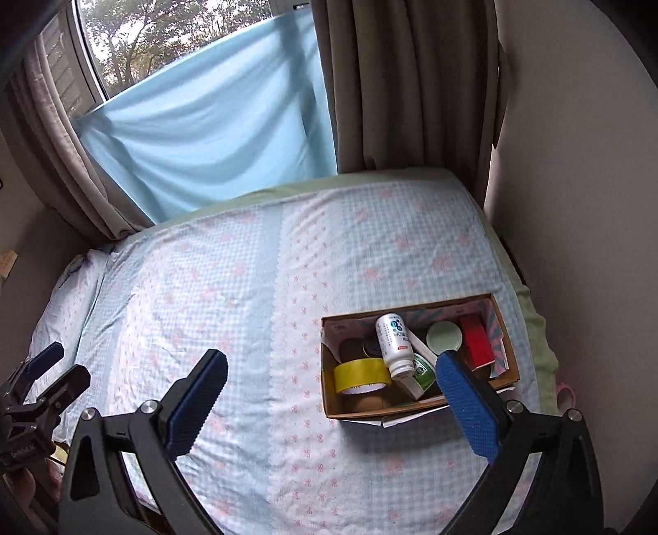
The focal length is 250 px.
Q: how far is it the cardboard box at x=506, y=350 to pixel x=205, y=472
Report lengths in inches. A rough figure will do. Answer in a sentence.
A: The estimated distance from pixel x=205, y=472 to the cardboard box at x=506, y=350 is 25 inches.
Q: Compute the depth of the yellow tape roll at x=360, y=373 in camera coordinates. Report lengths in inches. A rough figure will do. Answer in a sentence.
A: The scene depth at the yellow tape roll at x=360, y=373 is 15 inches.
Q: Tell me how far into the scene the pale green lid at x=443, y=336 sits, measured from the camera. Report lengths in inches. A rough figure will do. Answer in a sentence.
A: In camera coordinates, the pale green lid at x=443, y=336 has a depth of 17 inches.
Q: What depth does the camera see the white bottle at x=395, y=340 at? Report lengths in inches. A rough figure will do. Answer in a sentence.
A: From the lens, the white bottle at x=395, y=340 is about 15 inches away.
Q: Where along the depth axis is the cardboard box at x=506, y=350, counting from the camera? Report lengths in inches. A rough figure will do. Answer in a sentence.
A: The scene depth at the cardboard box at x=506, y=350 is 13 inches.
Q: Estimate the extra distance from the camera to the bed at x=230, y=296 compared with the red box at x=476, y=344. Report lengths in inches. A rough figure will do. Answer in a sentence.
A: How much farther the bed at x=230, y=296 is than the red box at x=476, y=344 from the camera: 9 inches.
